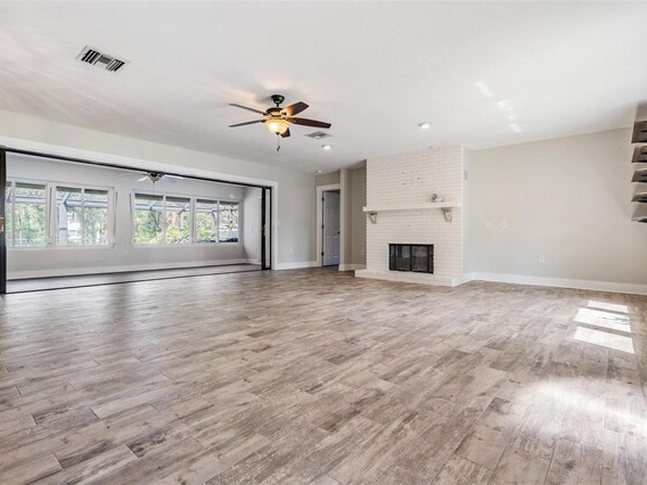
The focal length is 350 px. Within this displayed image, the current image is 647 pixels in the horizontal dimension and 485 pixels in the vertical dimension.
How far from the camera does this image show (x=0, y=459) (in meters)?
1.42

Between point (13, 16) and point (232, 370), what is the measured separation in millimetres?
3258

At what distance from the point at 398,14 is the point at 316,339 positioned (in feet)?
8.94

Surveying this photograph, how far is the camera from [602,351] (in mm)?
2709

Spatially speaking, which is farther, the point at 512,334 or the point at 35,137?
the point at 35,137

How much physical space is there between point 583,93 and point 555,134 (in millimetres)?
1784

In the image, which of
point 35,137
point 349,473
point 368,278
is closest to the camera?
point 349,473

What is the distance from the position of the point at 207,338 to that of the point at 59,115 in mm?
4430

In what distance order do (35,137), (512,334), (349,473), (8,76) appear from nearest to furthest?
(349,473)
(512,334)
(8,76)
(35,137)

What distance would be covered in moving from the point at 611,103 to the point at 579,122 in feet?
2.37

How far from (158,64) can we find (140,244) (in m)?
7.08

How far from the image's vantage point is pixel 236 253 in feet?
37.7

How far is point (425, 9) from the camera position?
2.61 metres

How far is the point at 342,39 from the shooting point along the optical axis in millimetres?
3017

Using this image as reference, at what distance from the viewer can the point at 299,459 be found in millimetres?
1410

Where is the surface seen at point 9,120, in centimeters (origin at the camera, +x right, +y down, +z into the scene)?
(-452, -177, 510)

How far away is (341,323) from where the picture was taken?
3.55m

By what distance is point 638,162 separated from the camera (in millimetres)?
4859

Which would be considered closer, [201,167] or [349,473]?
[349,473]

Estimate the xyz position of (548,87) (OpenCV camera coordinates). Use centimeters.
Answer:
(257, -178, 389)

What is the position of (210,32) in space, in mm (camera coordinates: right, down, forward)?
(-964, -1792, 2971)

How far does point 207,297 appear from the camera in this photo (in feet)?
16.7

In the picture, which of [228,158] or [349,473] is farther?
[228,158]
